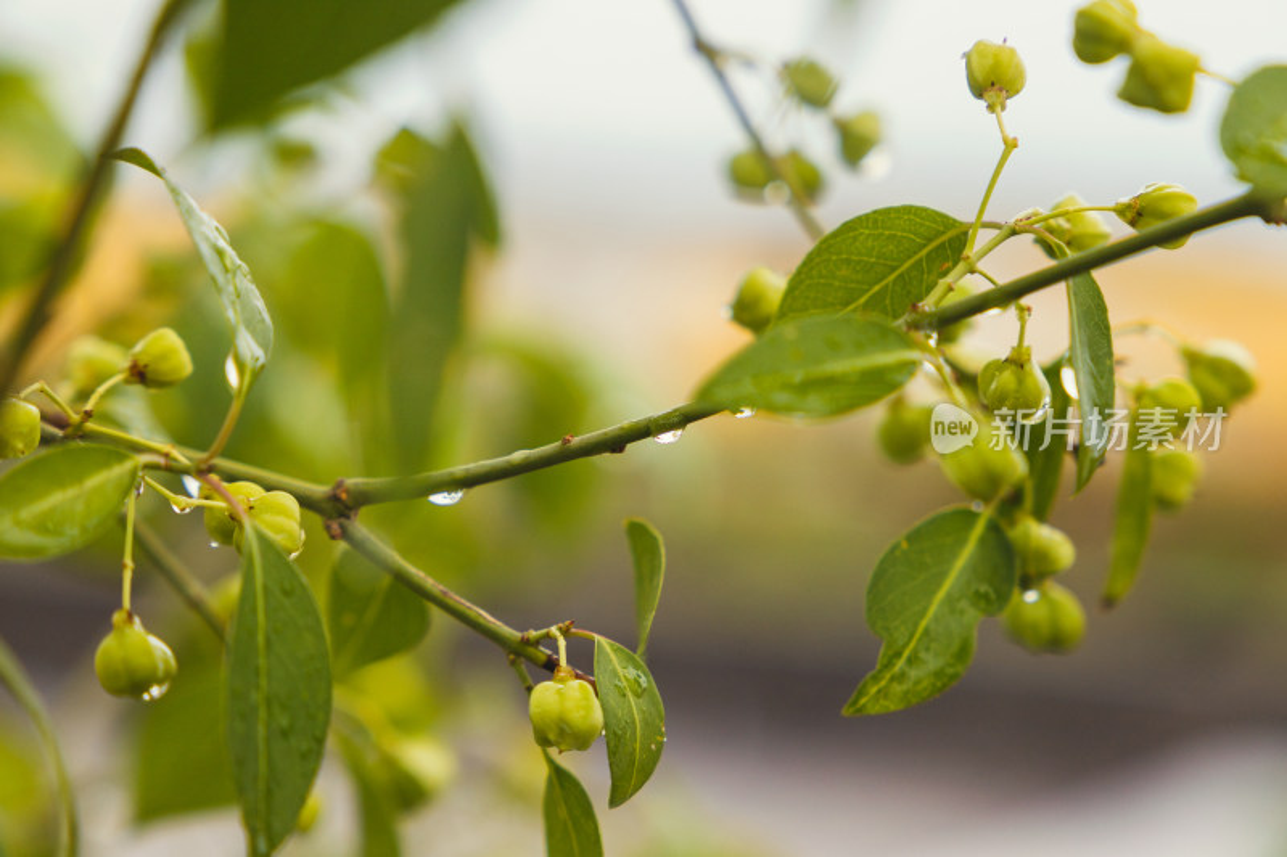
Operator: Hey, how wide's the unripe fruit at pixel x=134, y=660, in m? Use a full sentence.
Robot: Side to side, the width of the unripe fruit at pixel x=134, y=660 is about 0.011 m.
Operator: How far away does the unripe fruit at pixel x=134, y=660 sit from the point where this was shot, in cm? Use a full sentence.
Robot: From where the picture was taken, the unripe fruit at pixel x=134, y=660 is about 21.0 cm away.
